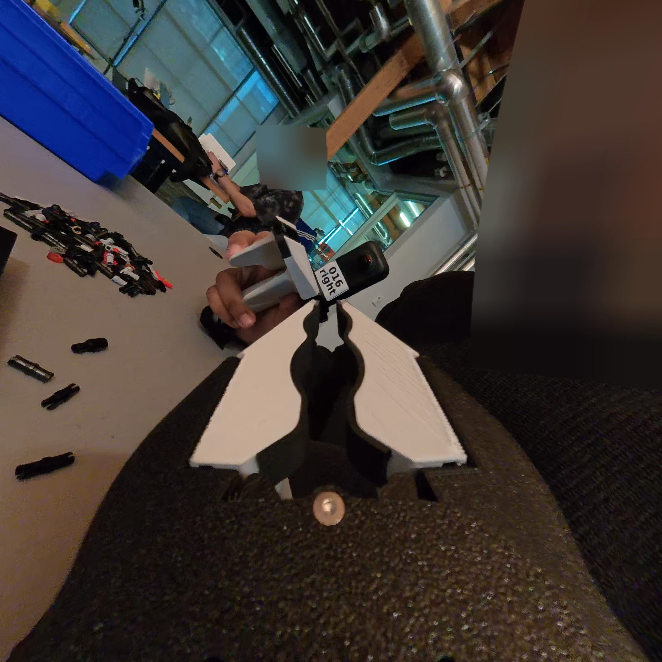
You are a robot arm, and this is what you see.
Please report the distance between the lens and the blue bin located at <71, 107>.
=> 319 mm
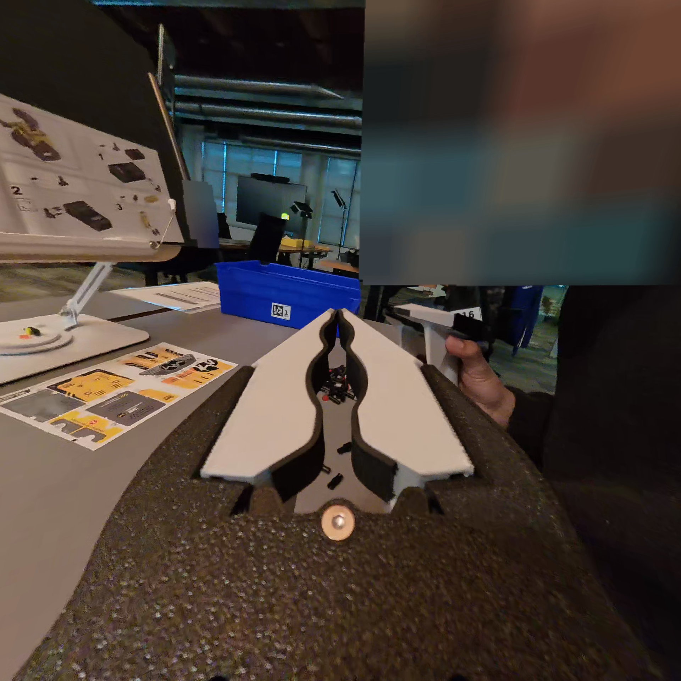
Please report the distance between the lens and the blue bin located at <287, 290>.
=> 567 mm
